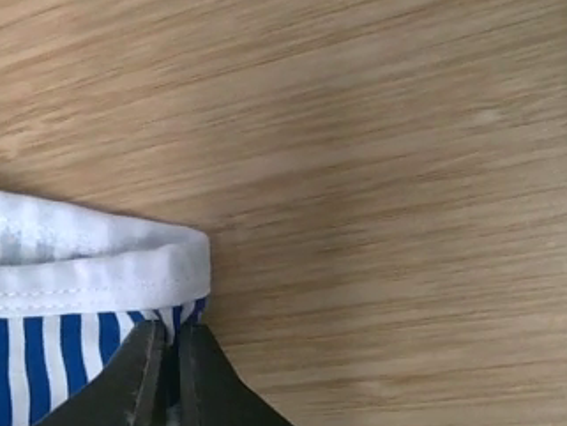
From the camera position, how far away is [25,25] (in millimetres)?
150

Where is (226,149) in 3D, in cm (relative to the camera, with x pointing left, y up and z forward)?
(1.2, 1.3, 14.5)

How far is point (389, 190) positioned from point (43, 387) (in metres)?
0.09

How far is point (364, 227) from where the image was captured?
0.464 ft

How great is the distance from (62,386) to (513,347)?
9.6 cm

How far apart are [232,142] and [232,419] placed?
0.07 m

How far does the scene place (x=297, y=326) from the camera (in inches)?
5.79

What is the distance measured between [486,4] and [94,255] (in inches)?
3.63

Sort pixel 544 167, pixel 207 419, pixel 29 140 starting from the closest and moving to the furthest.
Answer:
pixel 207 419, pixel 544 167, pixel 29 140

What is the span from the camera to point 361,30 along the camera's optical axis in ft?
0.45

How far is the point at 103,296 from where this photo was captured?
14.7 cm

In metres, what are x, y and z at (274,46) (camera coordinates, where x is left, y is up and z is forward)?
(0.002, 0.033, 0.140)

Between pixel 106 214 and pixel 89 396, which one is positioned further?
pixel 106 214

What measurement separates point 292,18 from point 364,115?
0.078 feet

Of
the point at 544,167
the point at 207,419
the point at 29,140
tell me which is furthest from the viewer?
the point at 29,140

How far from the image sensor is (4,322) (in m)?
0.15

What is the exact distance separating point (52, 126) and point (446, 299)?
0.09 m

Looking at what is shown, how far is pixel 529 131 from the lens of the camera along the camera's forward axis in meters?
0.13

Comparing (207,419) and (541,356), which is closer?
(207,419)

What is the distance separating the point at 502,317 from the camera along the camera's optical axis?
5.45 inches

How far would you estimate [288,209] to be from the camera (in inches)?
5.67

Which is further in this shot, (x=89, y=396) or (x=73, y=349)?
(x=73, y=349)

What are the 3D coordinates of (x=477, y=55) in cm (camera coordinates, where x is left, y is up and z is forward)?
(-3.4, 2.8, 13.3)
